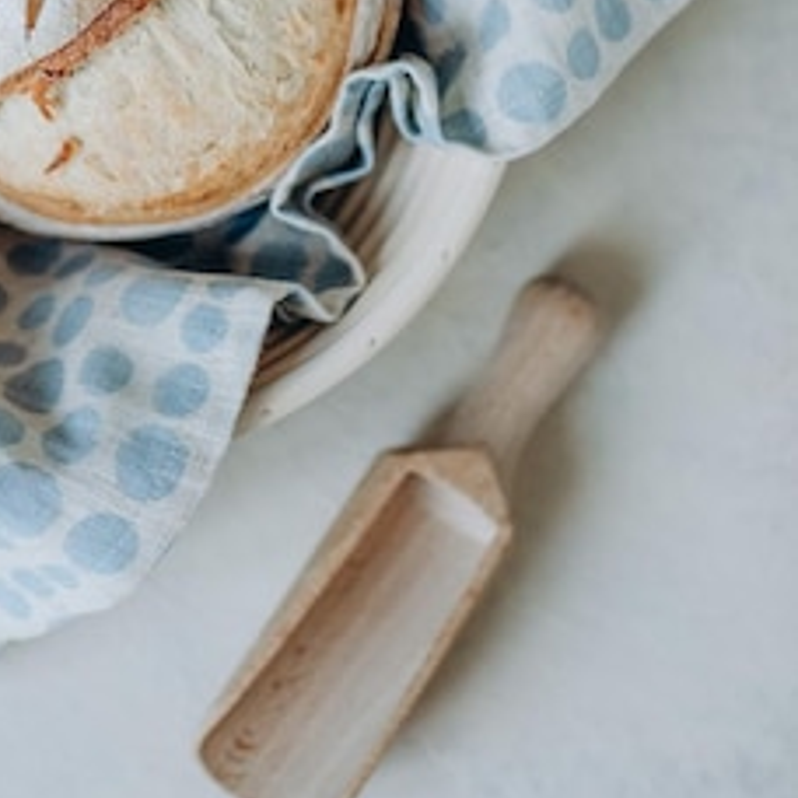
- What's the as-the-crow-flies distance from the wooden scoop @ (390, 586) to the white ceramic bowl @ (393, 260)? Give it in m.
= 0.115
- Work out how far the wooden scoop is from the camera's viewpoint. Give it in m.
= 0.878
- depth from camera for the white ceramic bowl
Give it in m.
= 0.824
